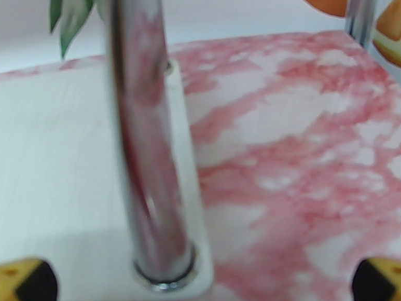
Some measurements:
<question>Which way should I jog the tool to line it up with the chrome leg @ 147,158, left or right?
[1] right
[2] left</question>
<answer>2</answer>
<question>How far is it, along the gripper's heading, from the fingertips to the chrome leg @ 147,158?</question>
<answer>1.8 cm.</answer>
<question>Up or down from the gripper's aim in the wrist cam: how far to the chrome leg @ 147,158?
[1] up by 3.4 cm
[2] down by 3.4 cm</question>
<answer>1</answer>
